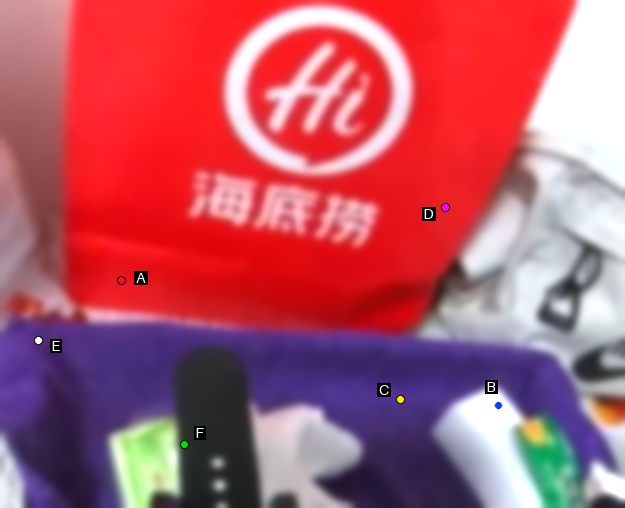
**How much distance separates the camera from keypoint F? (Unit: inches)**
4.8 inches

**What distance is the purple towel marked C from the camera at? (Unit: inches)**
11.9 inches

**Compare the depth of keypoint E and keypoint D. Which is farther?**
Keypoint D

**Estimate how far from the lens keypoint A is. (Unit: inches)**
11.0 inches

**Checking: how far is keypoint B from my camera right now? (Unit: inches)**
11.4 inches

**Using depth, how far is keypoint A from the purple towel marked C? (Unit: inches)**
7.0 inches

